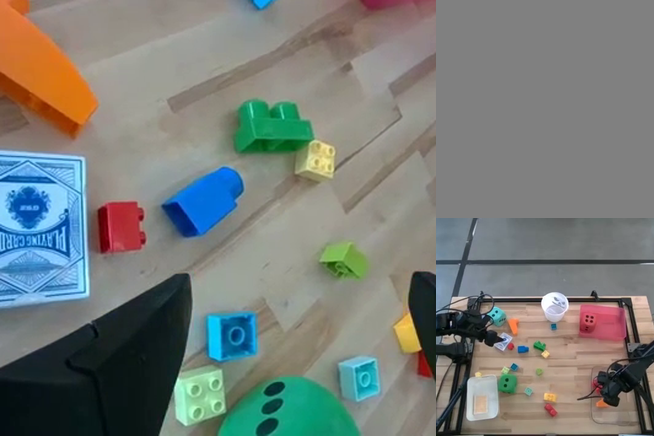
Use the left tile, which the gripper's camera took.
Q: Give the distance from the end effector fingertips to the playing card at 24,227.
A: 0.199 m.
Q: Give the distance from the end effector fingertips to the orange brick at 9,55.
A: 0.230 m.
